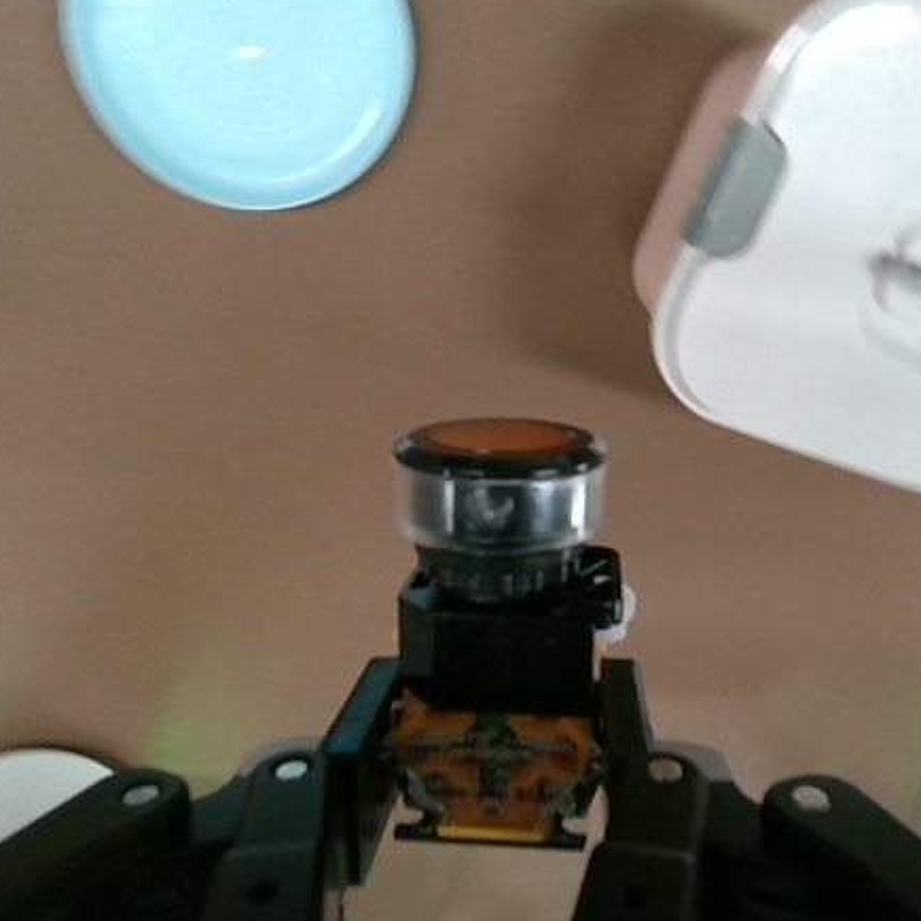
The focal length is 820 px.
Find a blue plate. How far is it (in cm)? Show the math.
Pixel: (236, 37)
Endpoints: (66, 57), (413, 57)
Span in pixels = 413 - 66 = 347 px
Actual span: about 19.1 cm
Depth = focal length * actual span / span in pixels = 820 * 19.1 / 347 = 45.1 cm
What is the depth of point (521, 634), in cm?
12.9
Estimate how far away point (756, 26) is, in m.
0.53
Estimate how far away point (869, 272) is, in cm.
44.7
